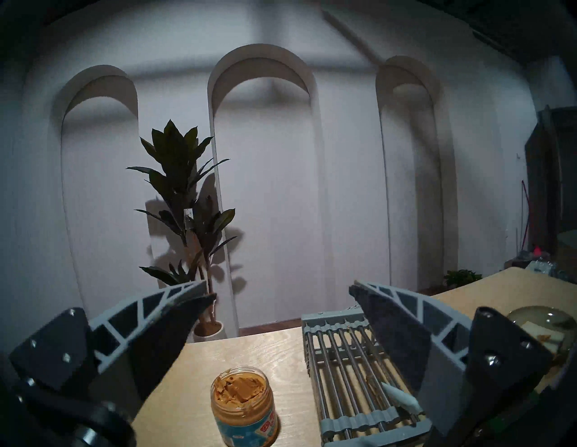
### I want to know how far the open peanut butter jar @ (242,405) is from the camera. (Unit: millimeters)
215 millimeters

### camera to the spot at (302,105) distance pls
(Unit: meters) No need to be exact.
1.73 meters

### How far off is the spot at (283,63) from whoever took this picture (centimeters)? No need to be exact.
167 centimeters

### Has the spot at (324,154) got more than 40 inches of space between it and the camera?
yes

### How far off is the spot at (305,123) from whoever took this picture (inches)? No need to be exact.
69 inches

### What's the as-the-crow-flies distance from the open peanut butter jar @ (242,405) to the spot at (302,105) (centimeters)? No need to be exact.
191 centimeters

